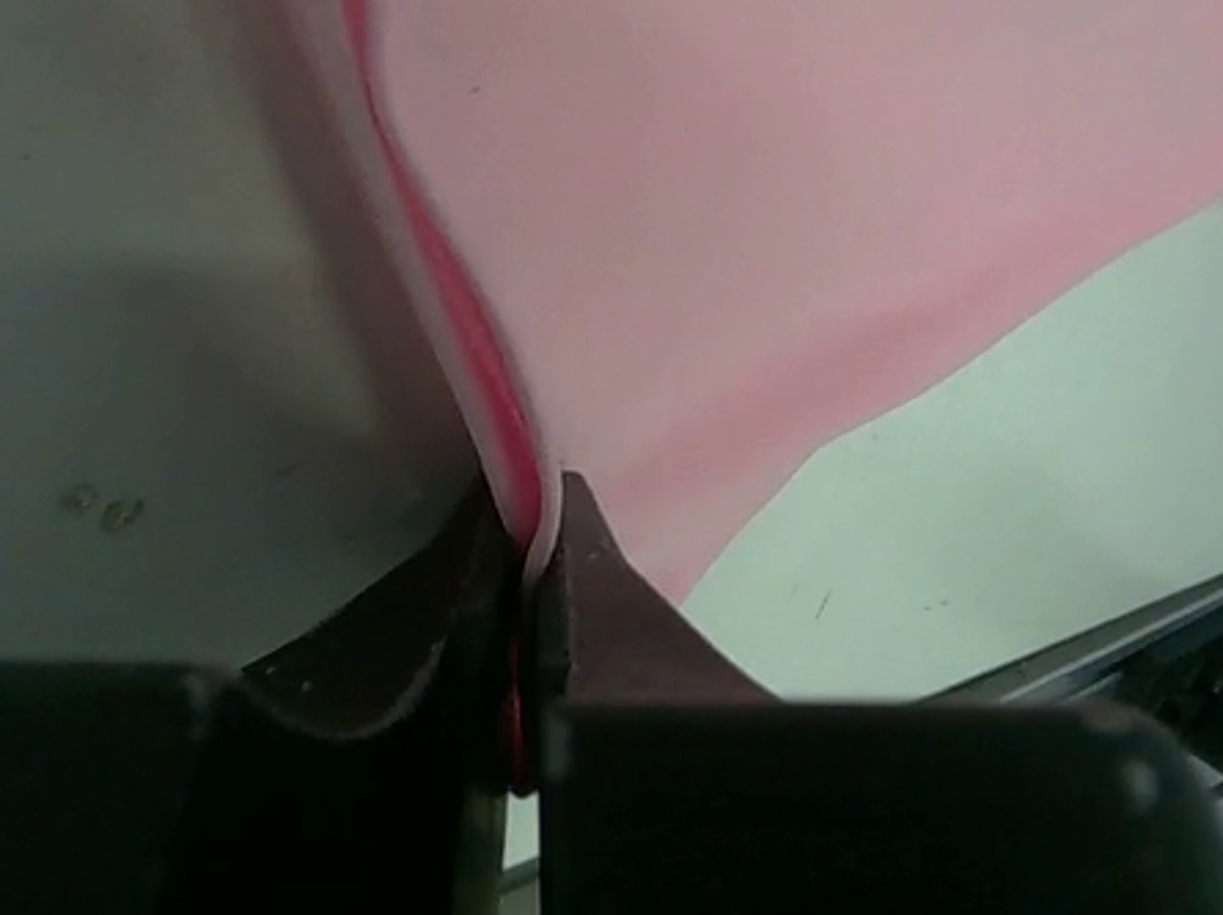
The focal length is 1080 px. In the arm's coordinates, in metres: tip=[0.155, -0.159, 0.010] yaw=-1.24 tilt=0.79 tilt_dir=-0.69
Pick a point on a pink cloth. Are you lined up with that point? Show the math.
Pink cloth: at (787, 31)
Spot straight below the gripper: (521, 478)
Offset right in the image ≈ 0.043 m
Offset up in the image ≈ 0.057 m
Image right, in the arm's axes = (cos(yaw), sin(yaw)) = (cos(-1.24), sin(-1.24)) = (0.325, -0.946)
Image up, in the arm's axes = (-sin(yaw), cos(yaw)) = (0.946, 0.325)
Move = offset right × image right + offset up × image up = 0.043 × (0.325, -0.946) + 0.057 × (0.946, 0.325) = (0.068, -0.022) m
Goal = tip + move = (0.155, -0.159) + (0.068, -0.022) = (0.223, -0.181) m
Length of the move = √(0.068² + (-0.022)²) = 0.071 m
Lined up (within 0.02 m)? 0.071 ≥ 0.02, so no
